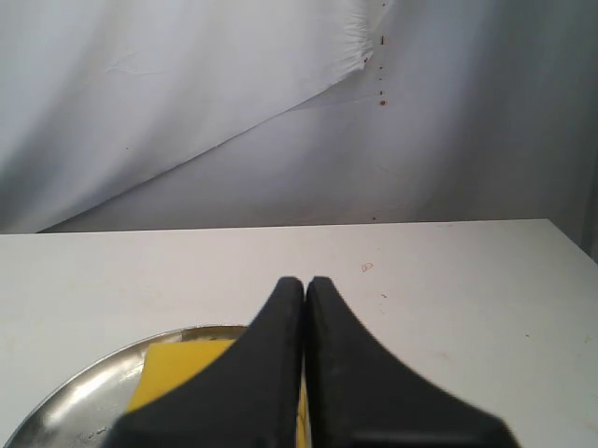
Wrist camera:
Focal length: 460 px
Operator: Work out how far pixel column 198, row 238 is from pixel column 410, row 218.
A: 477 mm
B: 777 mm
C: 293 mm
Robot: A
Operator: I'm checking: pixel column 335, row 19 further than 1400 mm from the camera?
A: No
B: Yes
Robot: A
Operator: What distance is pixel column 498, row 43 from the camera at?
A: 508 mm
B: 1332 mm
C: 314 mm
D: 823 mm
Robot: D
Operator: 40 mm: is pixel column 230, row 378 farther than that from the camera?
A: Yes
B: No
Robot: A
